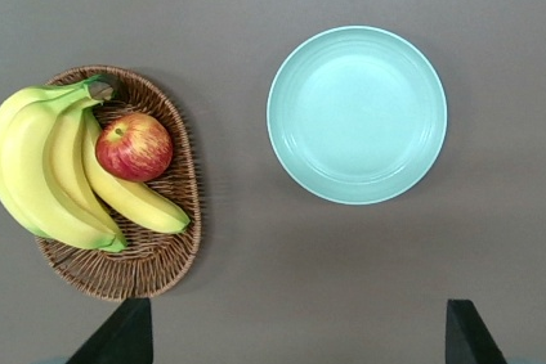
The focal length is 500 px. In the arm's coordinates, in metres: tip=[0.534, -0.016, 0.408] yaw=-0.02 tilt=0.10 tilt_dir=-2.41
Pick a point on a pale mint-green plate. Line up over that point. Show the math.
Pale mint-green plate: pixel (356, 116)
Where the gripper would land: (351, 118)
Gap right in the image ≈ 0.005 m
Gap up in the image ≈ 0.003 m
Image right, in the arm's axes = (cos(yaw), sin(yaw)) = (cos(-0.02), sin(-0.02)) = (1.000, -0.020)
Image up, in the arm's axes = (-sin(yaw), cos(yaw)) = (0.020, 1.000)
Move = gap right × image right + gap up × image up = 0.005 × (1.000, -0.020) + 0.003 × (0.020, 1.000) = (0.005, 0.003) m
Goal = tip + move = (0.534, -0.016) + (0.005, 0.003) = (0.539, -0.013) m
Length of the move = √(0.005² + 0.003²) = 0.006 m
Lined up already (within 0.02 m)? 0.006 < 0.02, so yes
